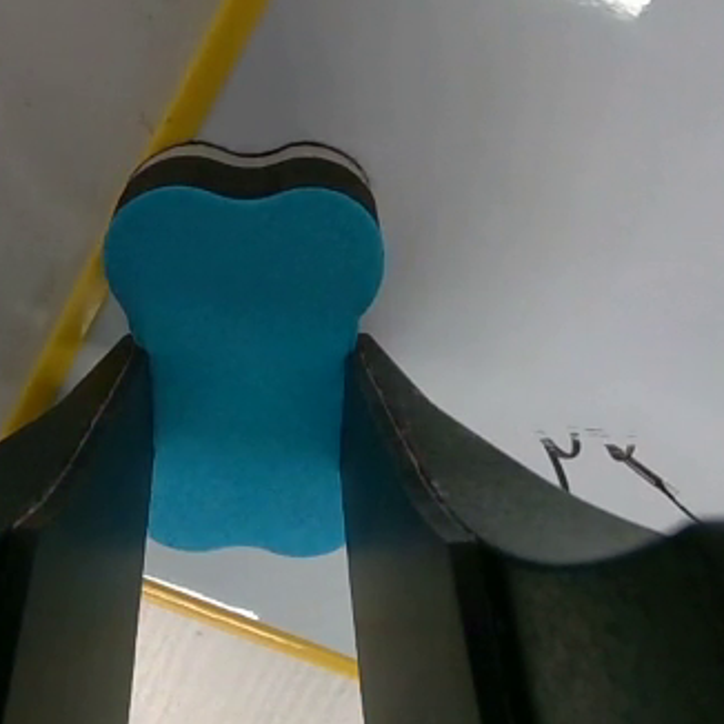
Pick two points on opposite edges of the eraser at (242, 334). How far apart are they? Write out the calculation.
True span ≈ 6.7 cm
Edges: (238, 546), (246, 153)
Apparent span = √((246 − 238)² + (546 − 153)²) = 393 px
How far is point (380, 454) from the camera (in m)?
0.096
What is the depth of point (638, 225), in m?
0.141
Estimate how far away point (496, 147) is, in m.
0.135
